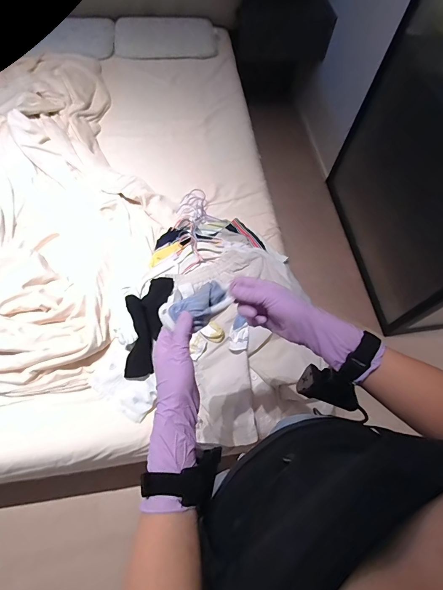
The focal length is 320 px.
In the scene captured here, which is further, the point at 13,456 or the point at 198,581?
the point at 13,456

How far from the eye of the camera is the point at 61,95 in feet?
3.995

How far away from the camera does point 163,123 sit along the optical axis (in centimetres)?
131.1

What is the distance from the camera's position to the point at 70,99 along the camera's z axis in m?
1.213

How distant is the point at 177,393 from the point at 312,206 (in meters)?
1.974

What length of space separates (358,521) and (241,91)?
1610 mm

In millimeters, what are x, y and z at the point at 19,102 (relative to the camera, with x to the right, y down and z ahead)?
(-722, -688, 1139)

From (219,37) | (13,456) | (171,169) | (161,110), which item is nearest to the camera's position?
(13,456)

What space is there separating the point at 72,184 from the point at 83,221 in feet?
0.560

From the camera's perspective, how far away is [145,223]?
105.3cm

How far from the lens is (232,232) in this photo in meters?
1.012

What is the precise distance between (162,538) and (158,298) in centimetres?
58.9

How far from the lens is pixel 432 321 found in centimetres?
208.4

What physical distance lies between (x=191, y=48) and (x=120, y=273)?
1230 millimetres

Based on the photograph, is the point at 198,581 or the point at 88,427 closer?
the point at 198,581

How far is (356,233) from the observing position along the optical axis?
5.573ft

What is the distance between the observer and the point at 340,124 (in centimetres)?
164.4

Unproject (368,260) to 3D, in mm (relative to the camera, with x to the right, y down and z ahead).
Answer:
(759, -177, 1648)

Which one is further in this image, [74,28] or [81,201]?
[74,28]

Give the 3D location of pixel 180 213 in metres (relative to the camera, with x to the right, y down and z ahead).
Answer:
(-0.134, -0.267, 1.040)

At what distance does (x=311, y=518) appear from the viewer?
21.9cm

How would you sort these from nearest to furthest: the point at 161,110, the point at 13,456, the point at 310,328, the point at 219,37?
1. the point at 310,328
2. the point at 13,456
3. the point at 161,110
4. the point at 219,37

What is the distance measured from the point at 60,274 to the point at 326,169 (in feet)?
5.377
